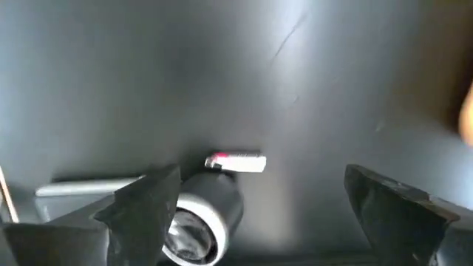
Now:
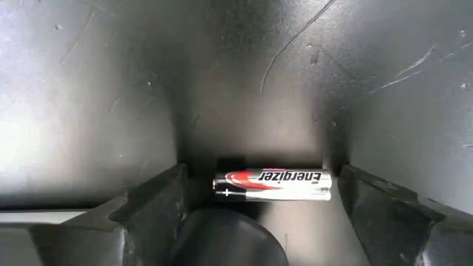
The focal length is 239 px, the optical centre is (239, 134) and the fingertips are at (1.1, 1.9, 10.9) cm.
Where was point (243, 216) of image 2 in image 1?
[223, 175]
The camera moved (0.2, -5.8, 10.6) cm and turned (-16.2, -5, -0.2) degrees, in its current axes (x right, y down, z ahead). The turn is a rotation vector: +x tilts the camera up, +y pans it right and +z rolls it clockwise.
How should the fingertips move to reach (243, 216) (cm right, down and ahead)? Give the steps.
Match in image 1: (223, 175)
Lens distortion: small
Corrected for the turn = (223, 175) rotated by (16.2, 5, 0.2) degrees = (244, 107)
Shift in y = 107 − 216 = -109 px
Pixels from centre = 107 − 134 = -27 px
Depth = (focal length × move down − pixels from centre × move ahead) / shift = (239 × (-5.8) − (-27) × 10.6) / (-109) = (-1386.2 − (-286.2)) / (-109) = -1100 / (-109) = 10.1 cm
Right of the camera = (x − centre x) × depth / focal length = (243 − 239) × 10.1 / 239 = 0.2 cm
Down from the camera = (y − centre y) × depth / focal length = (216 − 134) × 10.1 / 239 = 3.5 cm
From the fingertips = (right, down, depth) − fingertips = (0.2, 3.5, 10.1) − (1.1, 1.9, 10.9) = (-0.9, 1.6, -0.8) cm
Between the fingers? maybe
